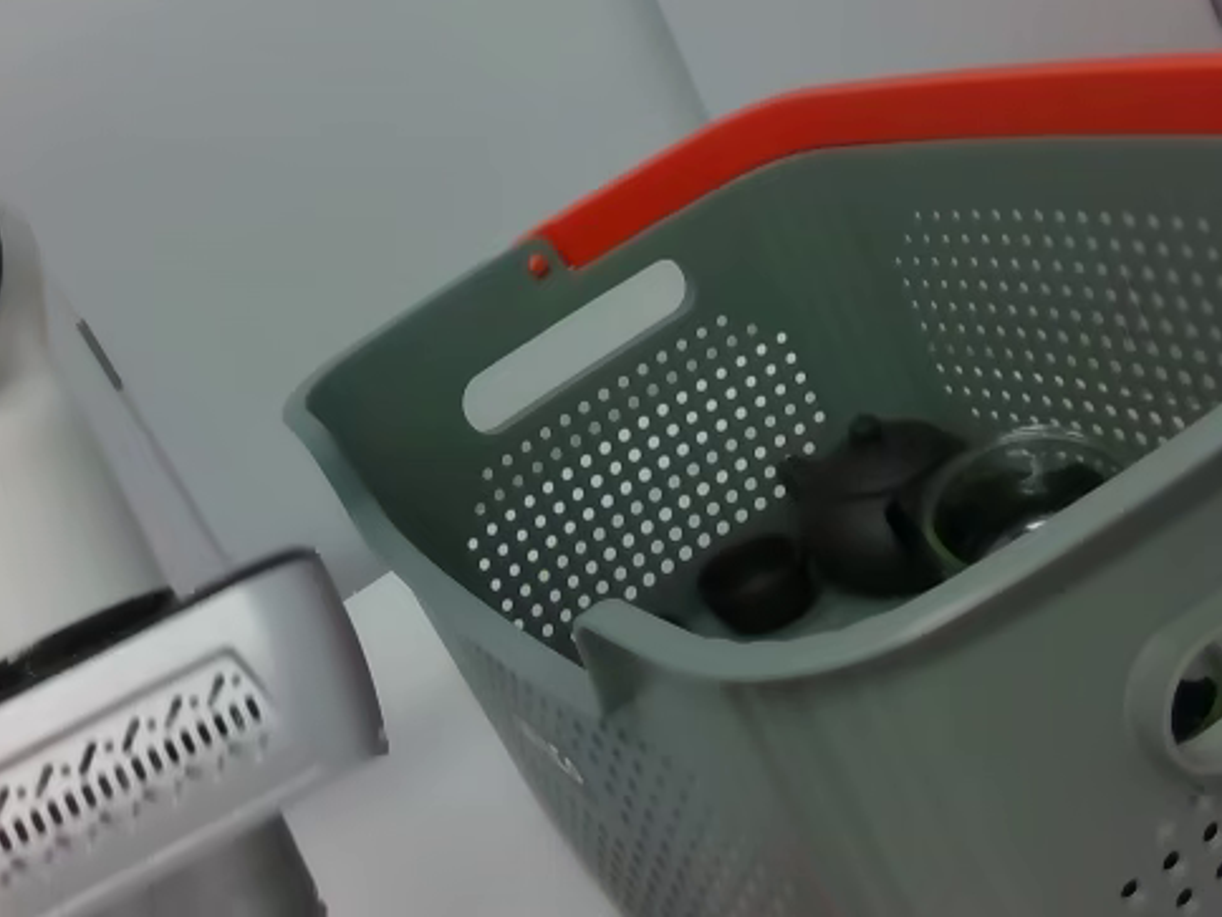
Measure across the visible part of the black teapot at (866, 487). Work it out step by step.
Physical size ≈ 6.8 cm
Edge pixels: (848, 586), (880, 420)
Size in pixels = √((880 - 848)² + (586 - 420)²) = 169 px
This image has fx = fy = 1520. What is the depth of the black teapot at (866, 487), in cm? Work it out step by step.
Depth = focal length × physical size / size in pixels = 1520 × 6.8 / 169 = 61.2 cm
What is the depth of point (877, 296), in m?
0.607
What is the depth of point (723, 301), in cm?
62.1
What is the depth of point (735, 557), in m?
0.618
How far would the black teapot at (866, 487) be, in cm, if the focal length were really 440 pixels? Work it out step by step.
Depth = focal length × physical size / size in pixels = 440 × 6.8 / 169 = 17.7 cm
